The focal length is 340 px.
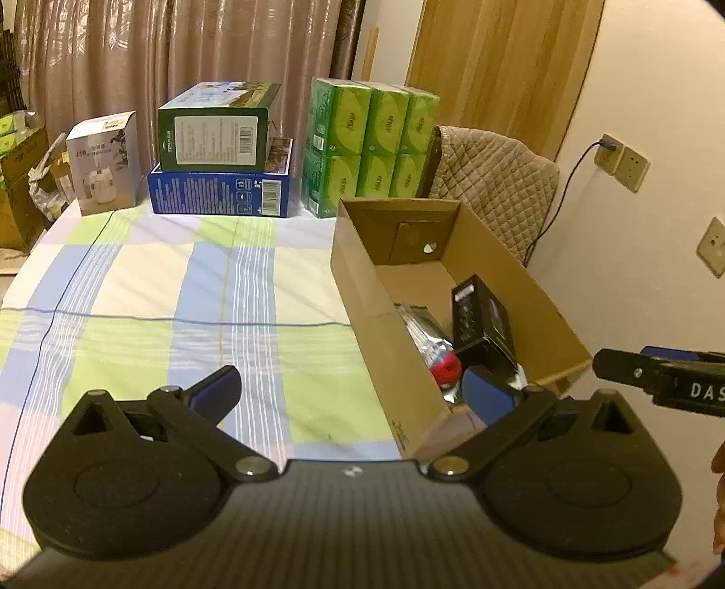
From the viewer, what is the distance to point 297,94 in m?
1.331

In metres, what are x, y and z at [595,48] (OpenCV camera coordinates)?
(0.665, -0.655, 0.566)

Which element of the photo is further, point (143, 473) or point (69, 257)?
point (69, 257)

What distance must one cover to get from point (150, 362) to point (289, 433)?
199 millimetres

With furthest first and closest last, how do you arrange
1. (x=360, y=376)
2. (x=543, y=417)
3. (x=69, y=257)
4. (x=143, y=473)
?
(x=69, y=257) → (x=360, y=376) → (x=543, y=417) → (x=143, y=473)

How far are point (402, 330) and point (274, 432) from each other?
178mm

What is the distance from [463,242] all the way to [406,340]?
0.299 metres

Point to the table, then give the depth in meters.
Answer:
(135, 281), 0.452 meters

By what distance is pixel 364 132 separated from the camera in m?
0.576

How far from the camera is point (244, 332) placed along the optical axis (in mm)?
430

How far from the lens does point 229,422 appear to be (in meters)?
0.334

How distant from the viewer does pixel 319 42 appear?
1.160m

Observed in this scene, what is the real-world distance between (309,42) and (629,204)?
4.415 feet

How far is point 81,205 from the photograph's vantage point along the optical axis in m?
0.523

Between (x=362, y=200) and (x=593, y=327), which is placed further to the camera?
(x=593, y=327)

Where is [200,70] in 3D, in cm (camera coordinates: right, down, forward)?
(-69.9, -98.6, 119.5)

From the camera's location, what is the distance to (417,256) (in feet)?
1.918

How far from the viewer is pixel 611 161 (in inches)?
24.44
